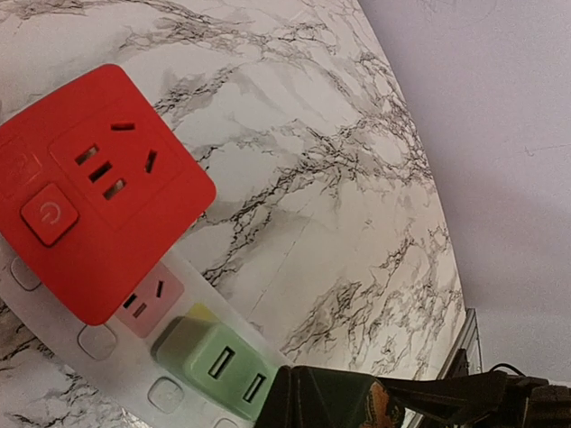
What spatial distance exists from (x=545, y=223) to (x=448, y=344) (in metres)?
0.27

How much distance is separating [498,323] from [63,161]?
673 millimetres

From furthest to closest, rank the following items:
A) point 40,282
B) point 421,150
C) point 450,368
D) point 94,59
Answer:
point 421,150, point 450,368, point 94,59, point 40,282

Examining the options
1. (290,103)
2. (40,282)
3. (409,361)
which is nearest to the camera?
(40,282)

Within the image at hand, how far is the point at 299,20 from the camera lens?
320 millimetres

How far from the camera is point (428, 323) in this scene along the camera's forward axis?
368 mm

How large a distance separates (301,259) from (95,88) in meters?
0.19

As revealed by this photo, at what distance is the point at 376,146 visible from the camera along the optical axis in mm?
363

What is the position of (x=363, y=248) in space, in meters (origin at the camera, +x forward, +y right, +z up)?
(0.296, 0.077, -0.034)

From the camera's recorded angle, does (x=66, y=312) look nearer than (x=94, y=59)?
Yes

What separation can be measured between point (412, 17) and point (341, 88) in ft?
0.98

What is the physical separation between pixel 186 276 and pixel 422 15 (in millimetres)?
581

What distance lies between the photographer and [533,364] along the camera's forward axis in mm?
424

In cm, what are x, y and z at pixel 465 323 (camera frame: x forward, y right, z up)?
(47.8, 33.9, -20.6)

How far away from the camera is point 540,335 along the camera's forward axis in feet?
1.35

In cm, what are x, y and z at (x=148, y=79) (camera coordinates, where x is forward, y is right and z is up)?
(18.1, -9.4, 9.2)

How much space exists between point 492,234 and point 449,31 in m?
0.37

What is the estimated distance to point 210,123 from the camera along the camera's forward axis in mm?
208

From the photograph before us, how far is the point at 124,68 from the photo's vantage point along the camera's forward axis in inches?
6.68

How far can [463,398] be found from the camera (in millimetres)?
117

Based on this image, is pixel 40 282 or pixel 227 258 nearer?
pixel 40 282

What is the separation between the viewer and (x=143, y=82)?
17.8cm

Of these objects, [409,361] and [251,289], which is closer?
[251,289]
